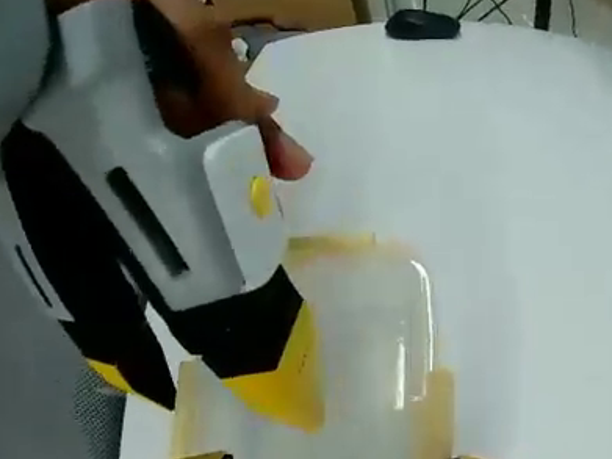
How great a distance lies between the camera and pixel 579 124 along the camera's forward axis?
0.768ft

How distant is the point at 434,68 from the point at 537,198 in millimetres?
206

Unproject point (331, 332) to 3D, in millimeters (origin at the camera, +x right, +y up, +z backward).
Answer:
(16, -65, -202)

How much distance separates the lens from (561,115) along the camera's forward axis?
0.808 feet

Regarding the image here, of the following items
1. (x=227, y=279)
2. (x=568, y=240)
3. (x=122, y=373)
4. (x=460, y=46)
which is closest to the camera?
(x=227, y=279)

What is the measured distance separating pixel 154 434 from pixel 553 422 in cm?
27.9

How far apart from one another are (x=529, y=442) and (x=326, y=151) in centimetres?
27.4

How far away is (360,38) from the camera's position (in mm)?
418

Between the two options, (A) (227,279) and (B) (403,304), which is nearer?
(A) (227,279)

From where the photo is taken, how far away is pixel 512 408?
0.140m

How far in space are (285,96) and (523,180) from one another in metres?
0.273

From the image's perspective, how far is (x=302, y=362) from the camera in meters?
0.079

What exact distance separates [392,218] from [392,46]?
0.287m

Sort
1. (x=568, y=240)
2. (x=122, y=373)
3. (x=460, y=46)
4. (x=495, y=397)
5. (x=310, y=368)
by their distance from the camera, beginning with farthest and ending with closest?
(x=460, y=46)
(x=568, y=240)
(x=495, y=397)
(x=122, y=373)
(x=310, y=368)

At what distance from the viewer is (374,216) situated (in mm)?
239

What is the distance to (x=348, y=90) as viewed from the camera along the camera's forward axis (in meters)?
0.344

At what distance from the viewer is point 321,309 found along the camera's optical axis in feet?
0.698

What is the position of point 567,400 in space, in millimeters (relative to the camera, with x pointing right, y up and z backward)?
(154, -92, -129)

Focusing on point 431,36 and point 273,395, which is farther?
point 431,36

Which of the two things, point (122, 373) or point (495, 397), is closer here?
point (122, 373)

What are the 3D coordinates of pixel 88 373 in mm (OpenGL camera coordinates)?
(-214, -123, -245)

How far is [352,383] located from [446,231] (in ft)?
0.397

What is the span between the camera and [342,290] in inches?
8.49
